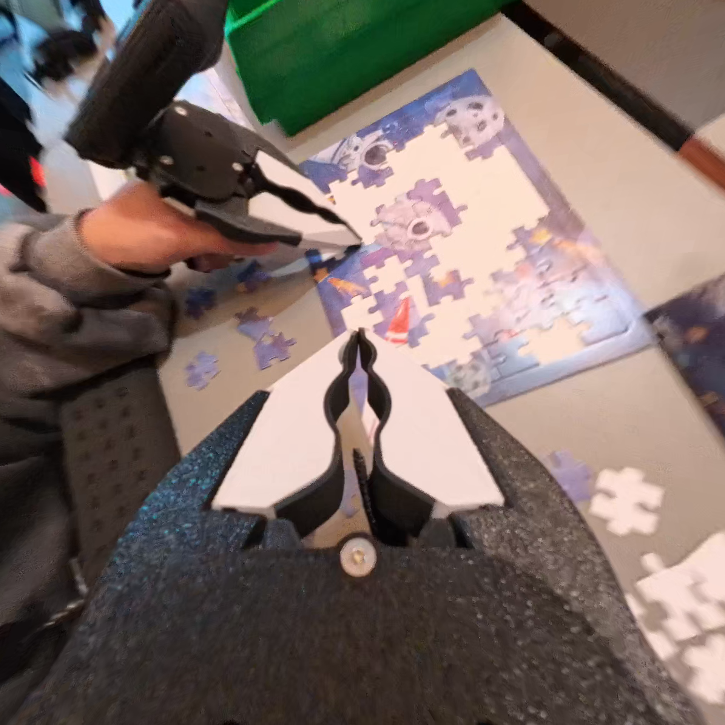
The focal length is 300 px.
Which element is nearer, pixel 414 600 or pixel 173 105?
pixel 414 600

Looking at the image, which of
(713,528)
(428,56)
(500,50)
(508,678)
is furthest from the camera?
(428,56)

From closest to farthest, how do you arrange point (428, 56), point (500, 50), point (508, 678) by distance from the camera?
point (508, 678) → point (500, 50) → point (428, 56)

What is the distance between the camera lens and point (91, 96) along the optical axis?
151mm

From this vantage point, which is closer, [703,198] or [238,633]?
[238,633]

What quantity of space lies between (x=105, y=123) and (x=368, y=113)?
9.80 inches

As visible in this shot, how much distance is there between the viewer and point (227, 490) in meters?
0.07

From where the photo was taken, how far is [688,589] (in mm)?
171

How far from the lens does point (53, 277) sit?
226 millimetres

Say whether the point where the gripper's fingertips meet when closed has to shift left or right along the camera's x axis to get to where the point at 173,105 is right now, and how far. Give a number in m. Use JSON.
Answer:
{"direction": "left", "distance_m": 0.120}

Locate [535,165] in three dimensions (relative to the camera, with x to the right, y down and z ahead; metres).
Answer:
(0.145, -0.165, 0.255)

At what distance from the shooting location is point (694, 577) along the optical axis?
0.17 meters

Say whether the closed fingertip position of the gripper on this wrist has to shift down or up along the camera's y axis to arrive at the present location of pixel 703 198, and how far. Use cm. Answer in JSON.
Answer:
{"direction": "up", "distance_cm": 10.2}

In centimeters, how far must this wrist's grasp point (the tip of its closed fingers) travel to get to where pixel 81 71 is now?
72.6

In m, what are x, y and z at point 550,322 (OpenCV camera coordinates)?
(0.139, -0.030, 0.224)

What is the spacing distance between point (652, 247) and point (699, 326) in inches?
2.85

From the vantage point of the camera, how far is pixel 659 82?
243 mm

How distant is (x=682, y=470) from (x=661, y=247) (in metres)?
0.15

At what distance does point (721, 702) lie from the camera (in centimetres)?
15.8

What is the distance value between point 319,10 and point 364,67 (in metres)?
0.07

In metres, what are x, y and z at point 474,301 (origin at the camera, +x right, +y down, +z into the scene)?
(0.090, -0.049, 0.243)

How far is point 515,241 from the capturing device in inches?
9.61

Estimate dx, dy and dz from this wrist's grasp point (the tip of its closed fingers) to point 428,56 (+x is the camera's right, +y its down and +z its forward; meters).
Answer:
(0.068, -0.299, 0.160)

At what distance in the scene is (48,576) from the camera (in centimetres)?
24.9

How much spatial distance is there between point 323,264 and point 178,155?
132 mm

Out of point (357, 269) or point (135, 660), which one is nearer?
point (135, 660)

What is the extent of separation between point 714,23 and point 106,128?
44.9cm
